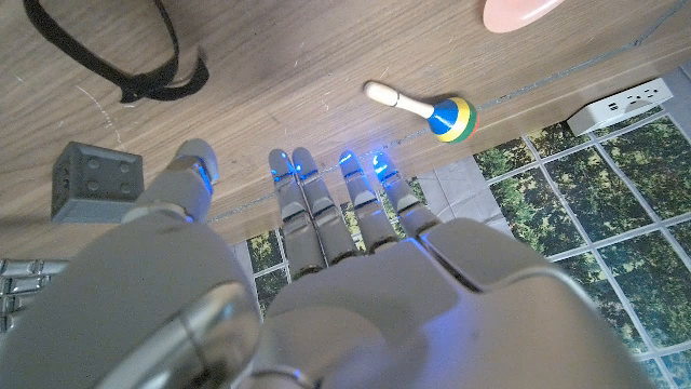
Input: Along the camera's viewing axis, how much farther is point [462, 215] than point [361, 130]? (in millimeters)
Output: 266 millimetres
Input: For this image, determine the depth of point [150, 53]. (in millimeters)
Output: 167 millimetres
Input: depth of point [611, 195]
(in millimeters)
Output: 539 millimetres
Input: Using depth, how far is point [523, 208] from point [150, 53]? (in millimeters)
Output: 713 millimetres
